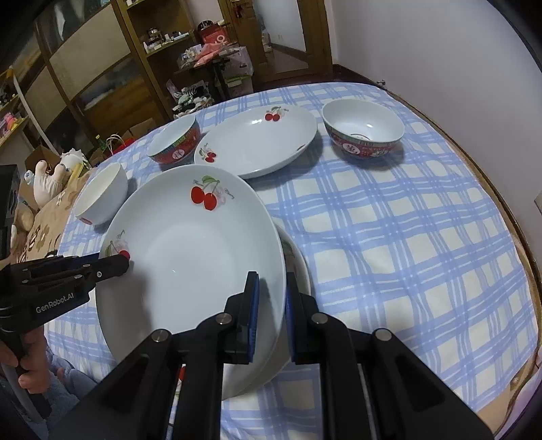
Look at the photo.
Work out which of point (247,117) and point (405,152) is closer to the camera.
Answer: Point (405,152).
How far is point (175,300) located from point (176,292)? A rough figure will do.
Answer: 7 mm.
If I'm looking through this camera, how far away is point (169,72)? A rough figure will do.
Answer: 1077 mm.
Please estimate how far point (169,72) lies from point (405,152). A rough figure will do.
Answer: 1590 mm.
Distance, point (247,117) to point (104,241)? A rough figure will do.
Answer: 301 mm.
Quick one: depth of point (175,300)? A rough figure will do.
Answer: 152 mm.
